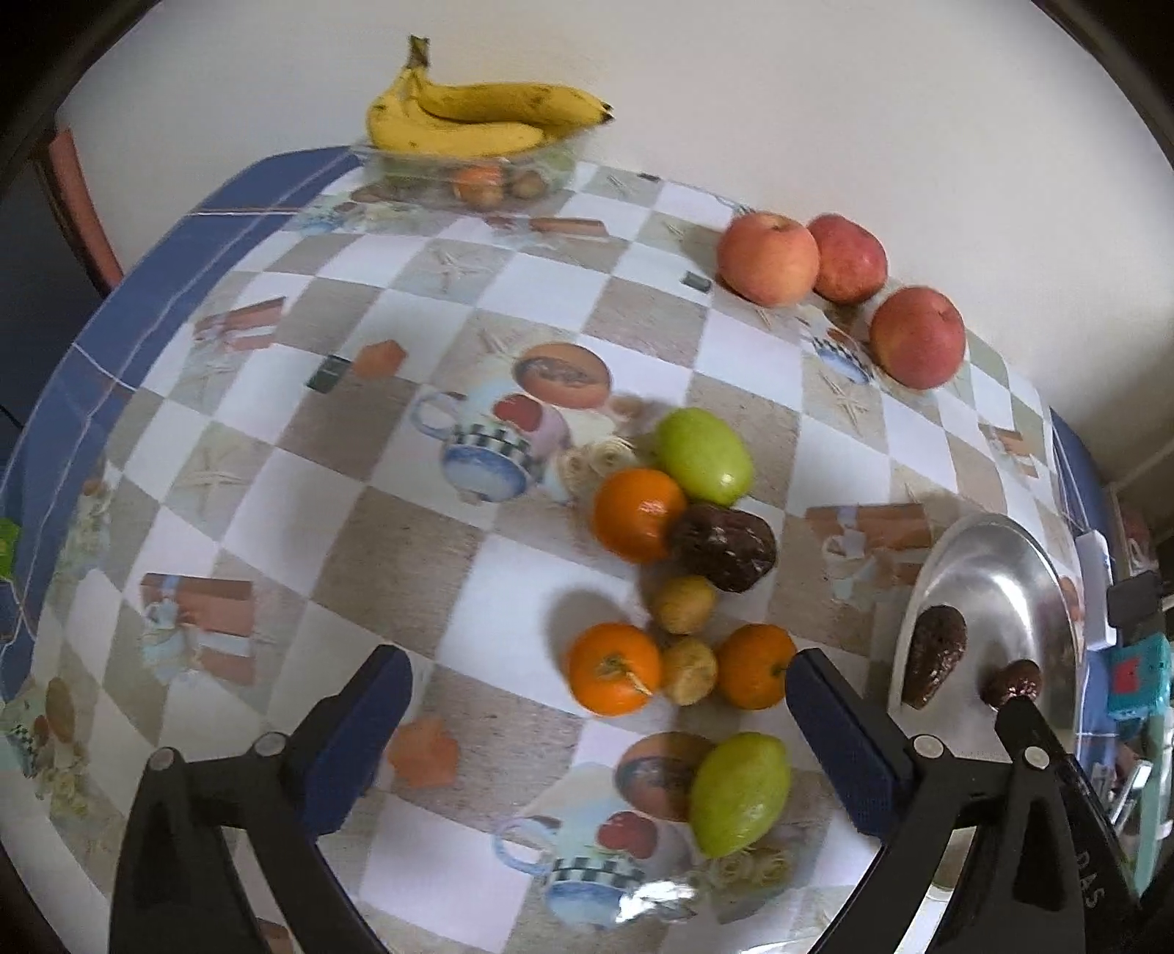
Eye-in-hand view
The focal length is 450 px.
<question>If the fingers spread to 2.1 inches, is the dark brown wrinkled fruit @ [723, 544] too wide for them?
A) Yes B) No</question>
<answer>B</answer>
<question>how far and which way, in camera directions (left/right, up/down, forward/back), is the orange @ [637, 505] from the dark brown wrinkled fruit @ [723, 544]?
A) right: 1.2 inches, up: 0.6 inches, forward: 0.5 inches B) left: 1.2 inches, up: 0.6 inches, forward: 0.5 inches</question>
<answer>B</answer>
